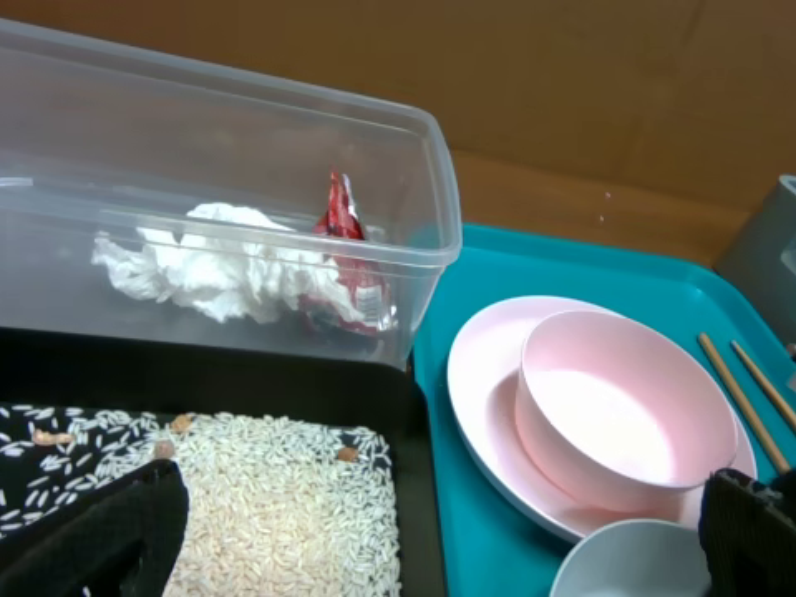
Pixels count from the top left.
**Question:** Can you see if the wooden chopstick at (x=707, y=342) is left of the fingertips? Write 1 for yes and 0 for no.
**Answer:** 0

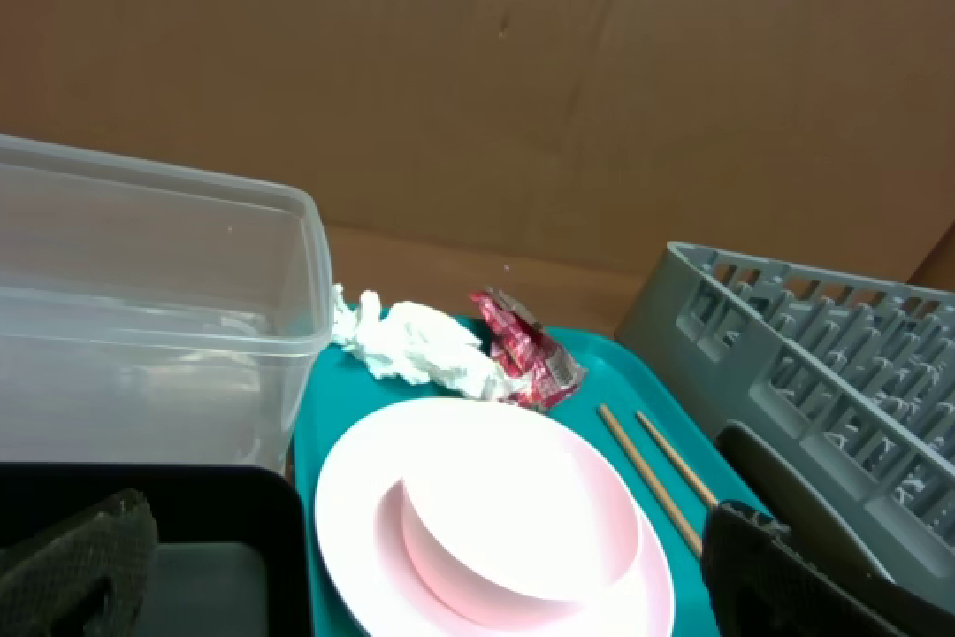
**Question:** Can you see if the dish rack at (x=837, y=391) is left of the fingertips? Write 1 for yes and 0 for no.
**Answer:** 0

